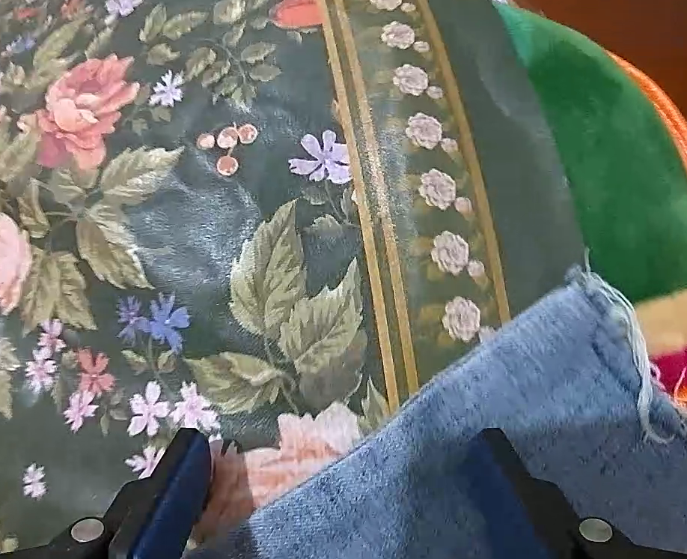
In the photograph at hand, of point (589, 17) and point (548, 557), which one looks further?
point (589, 17)

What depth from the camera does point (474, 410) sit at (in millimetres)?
107

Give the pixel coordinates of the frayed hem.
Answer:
(640,353)

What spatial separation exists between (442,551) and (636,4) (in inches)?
57.63

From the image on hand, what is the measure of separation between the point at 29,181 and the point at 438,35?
0.618ft

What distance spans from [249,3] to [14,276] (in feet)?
0.54

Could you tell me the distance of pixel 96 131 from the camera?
17.6cm

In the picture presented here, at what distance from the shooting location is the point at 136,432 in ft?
0.44

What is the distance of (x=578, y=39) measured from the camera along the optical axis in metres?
0.15

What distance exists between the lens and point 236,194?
0.16m

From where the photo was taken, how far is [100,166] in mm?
172

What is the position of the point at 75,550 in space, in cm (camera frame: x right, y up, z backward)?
(-4.6, -4.5, -5.9)

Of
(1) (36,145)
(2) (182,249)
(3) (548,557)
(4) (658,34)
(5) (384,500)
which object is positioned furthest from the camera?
(4) (658,34)

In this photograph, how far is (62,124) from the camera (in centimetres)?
17.9

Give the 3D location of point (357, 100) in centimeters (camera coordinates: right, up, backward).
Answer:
(0.5, 6.6, -16.1)

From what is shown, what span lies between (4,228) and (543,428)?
0.22 metres

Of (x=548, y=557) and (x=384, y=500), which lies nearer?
(x=548, y=557)

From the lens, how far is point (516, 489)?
0.252 ft
